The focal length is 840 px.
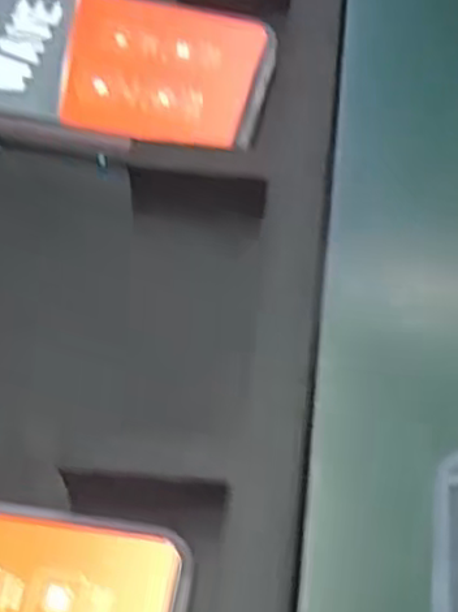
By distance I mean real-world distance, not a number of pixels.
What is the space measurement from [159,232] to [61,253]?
3.5 cm

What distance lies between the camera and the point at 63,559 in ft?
0.756

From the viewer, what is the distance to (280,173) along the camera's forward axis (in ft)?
0.980

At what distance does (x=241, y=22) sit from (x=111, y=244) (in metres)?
0.116

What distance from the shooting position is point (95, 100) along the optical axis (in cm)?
34.3

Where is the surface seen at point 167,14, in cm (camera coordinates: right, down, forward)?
(-2.3, -11.3, 36.7)

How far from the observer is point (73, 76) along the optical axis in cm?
35.1

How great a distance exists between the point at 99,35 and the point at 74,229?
0.305 ft

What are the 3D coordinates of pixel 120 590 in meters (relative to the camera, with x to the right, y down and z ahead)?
(-0.030, 0.078, 0.224)

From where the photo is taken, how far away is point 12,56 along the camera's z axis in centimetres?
35.7

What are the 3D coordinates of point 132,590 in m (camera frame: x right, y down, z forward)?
(-0.027, 0.078, 0.224)

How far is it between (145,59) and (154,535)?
200 millimetres

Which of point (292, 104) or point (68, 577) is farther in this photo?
point (292, 104)

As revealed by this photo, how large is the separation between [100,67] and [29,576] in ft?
0.674

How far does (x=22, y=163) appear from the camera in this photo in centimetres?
33.8

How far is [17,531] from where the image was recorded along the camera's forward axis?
236mm

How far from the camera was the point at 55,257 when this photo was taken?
1.010 feet

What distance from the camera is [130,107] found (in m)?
0.339

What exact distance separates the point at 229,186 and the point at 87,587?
14.5 centimetres
